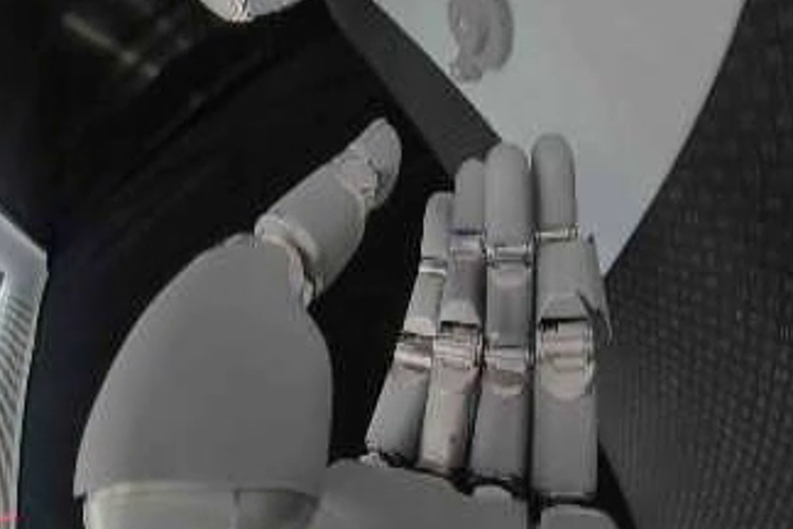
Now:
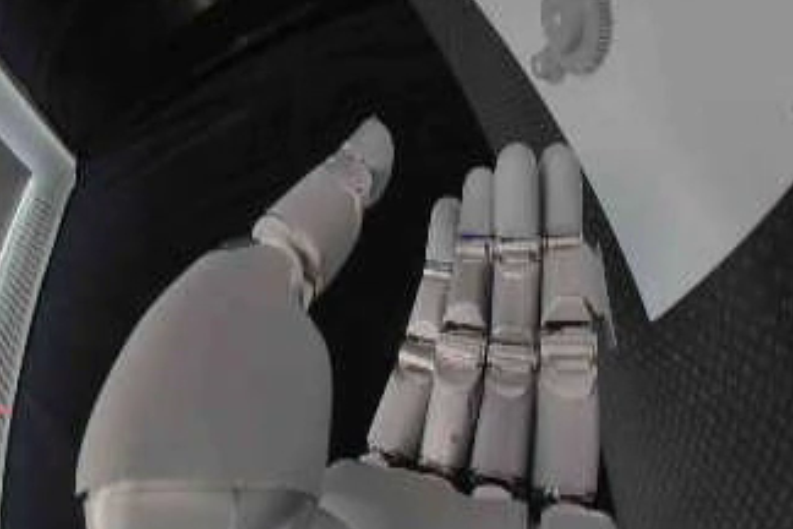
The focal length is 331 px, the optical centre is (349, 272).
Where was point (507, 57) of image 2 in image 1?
[434, 69]
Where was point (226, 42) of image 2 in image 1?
[178, 109]
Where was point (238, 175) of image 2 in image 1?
[205, 236]
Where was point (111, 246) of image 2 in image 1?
[90, 330]
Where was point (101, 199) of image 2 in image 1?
[75, 286]
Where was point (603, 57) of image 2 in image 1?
[510, 47]
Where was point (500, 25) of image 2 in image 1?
[422, 41]
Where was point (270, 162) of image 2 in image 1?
[234, 218]
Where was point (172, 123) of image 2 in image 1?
[135, 198]
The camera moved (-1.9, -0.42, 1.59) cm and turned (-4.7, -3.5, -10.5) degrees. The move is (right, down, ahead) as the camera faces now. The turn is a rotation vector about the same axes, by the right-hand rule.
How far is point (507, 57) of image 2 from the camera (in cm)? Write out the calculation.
Match in image 1: (434, 69)
Lens distortion: too large to triangulate
Estimated depth ≈ 29.4 cm
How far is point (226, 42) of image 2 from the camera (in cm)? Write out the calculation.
Match in image 1: (178, 109)
Lens distortion: too large to triangulate
Estimated depth ≈ 130.8 cm
